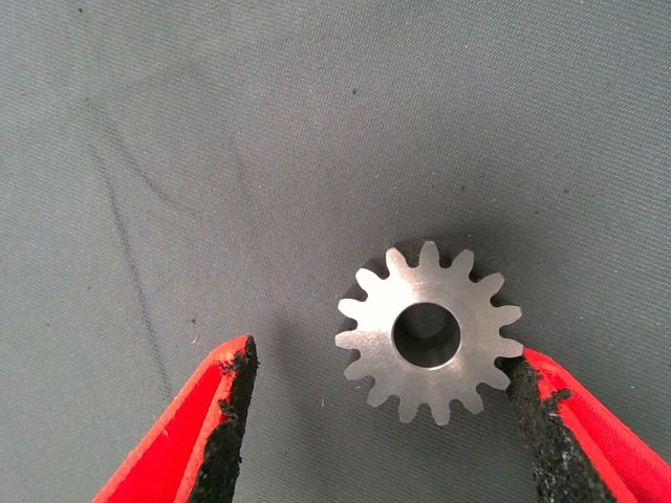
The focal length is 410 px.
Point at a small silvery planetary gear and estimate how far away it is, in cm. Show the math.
Pixel: (434, 385)
Opposite edges: (356, 326), (513, 339)
Size in the image = √((513 - 356)² + (339 - 326)²) = 158 px
Real size ≈ 3.8 cm
Depth = focal length × real size / size in the image = 410 × 3.8 / 158 = 9.9 cm
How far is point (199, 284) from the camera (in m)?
0.121
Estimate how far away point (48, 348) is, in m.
0.131
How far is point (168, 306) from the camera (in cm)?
12.3
